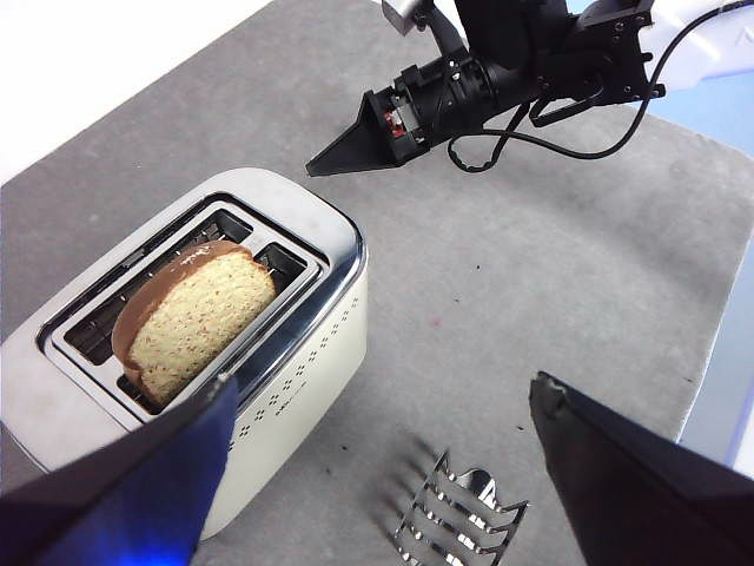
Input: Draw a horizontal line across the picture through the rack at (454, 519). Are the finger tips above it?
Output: Yes
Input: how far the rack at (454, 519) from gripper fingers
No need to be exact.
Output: Approximately 38 centimetres
